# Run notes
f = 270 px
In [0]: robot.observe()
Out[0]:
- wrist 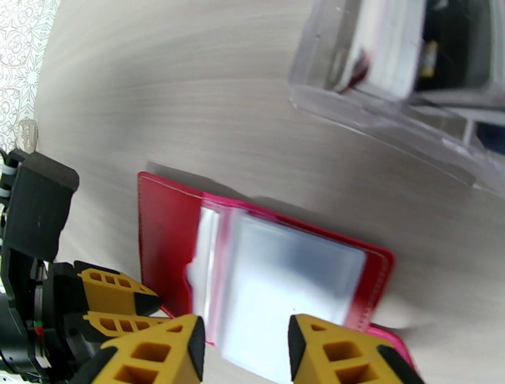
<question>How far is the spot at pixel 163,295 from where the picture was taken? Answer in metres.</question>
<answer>Depth: 0.176 m.</answer>
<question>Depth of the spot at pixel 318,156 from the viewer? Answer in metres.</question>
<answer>0.114 m, roughly.</answer>
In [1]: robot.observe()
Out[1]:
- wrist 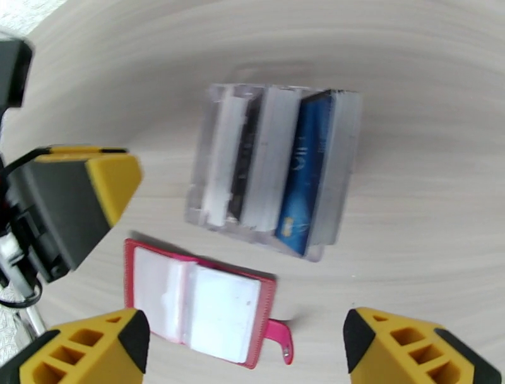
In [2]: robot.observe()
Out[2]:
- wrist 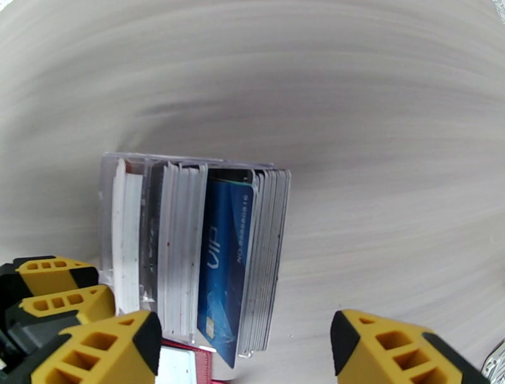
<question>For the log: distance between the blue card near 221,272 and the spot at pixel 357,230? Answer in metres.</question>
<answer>Estimated: 0.115 m.</answer>
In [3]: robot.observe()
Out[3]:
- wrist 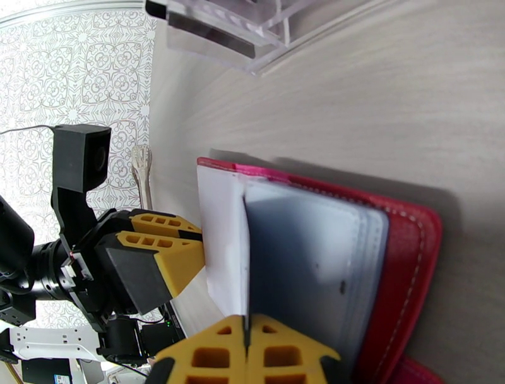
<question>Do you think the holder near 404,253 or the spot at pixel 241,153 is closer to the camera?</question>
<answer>The holder near 404,253, I think.</answer>
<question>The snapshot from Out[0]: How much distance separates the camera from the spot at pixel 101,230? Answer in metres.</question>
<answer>I'd say 0.222 m.</answer>
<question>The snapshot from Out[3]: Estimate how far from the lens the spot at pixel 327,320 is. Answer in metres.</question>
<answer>Somewhere near 0.072 m.</answer>
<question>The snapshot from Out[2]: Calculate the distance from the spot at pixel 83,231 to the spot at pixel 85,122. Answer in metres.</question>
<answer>~0.089 m</answer>
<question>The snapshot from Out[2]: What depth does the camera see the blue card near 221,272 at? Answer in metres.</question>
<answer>0.115 m.</answer>
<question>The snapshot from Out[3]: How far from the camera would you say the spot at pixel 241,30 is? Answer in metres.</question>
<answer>0.077 m, roughly.</answer>
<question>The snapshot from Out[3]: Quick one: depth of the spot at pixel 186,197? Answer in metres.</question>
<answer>Close to 0.259 m.</answer>
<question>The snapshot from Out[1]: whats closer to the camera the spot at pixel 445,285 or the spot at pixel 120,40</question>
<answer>The spot at pixel 445,285, I think.</answer>
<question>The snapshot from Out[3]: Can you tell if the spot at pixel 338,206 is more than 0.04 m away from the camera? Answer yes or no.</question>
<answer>yes</answer>
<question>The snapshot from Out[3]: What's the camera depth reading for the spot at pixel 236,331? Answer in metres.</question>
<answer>I'd estimate 0.076 m.</answer>
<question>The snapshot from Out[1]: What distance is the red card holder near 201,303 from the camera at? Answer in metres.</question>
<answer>The depth is 0.229 m.</answer>
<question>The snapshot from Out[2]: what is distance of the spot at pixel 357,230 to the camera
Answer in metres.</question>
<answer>It's about 0.184 m away.</answer>
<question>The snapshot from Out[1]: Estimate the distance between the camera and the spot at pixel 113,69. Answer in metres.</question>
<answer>It's about 0.262 m away.</answer>
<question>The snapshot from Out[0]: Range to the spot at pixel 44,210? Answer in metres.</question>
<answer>That's 0.090 m.</answer>
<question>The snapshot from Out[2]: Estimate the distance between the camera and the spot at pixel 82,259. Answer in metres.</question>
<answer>The depth is 0.184 m.</answer>
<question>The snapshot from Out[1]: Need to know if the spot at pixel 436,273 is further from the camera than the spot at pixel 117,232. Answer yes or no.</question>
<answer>no</answer>
